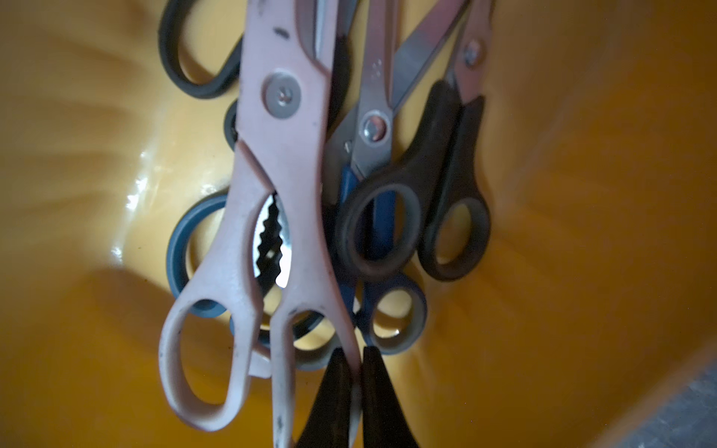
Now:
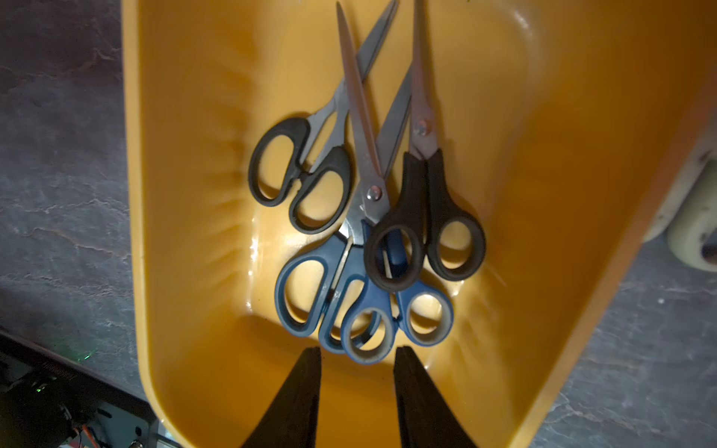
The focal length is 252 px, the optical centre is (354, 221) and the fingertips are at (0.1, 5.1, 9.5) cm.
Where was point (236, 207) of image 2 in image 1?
[126, 74]
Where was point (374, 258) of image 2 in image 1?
[355, 225]
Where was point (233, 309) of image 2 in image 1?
[86, 253]
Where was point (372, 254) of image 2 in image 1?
[355, 218]
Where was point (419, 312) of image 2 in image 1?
[385, 310]
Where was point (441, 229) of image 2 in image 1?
[449, 209]
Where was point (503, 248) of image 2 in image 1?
[510, 256]
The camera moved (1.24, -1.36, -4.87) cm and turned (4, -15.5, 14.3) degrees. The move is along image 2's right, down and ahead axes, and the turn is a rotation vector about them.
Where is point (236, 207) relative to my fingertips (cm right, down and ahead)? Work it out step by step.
In image 1: (126, 74)
Lens distortion: small, but non-square pixels can throw off triangulation
Depth ≈ 14.6 cm
Right of the camera = (x - centre x) · depth / focal length = (236 - 354) · 14.6 / 252 = -6.8 cm
Down from the camera = (y - centre y) · depth / focal length = (207 - 221) · 14.6 / 252 = -0.8 cm
From the fingertips = (right, down, depth) - fingertips = (-6.8, -0.8, 14.6) - (0.1, 5.1, 9.5) = (-6.9, -5.9, 5.1) cm
Between the fingers? no
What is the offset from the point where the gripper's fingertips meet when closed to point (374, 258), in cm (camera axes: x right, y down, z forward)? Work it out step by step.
In image 1: (355, 225)
Lens distortion: small
Without the rotation = (355, 225) rotated by (-4, 15.5, -14.3) degrees = (428, 234)
Parallax in x = 428 - 374 = 54 px
Pixels from centre = 428 - 354 = 74 px
Depth = (focal length · move right - pixels from centre · move ahead) / parallax = (252 · 1.24 - 74 · (-4.87)) / 54 = (312.48 - (-360.38)) / 54 = 672.86 / 54 = 12.5 cm
Right of the camera = (x - centre x) · depth / focal length = (374 - 354) · 12.5 / 252 = 1.0 cm
Down from the camera = (y - centre y) · depth / focal length = (258 - 221) · 12.5 / 252 = 1.8 cm
From the fingertips = (right, down, depth) - fingertips = (1.0, 1.8, 12.5) - (0.1, 5.1, 9.5) = (0.9, -3.3, 3.0) cm
Between the fingers? no
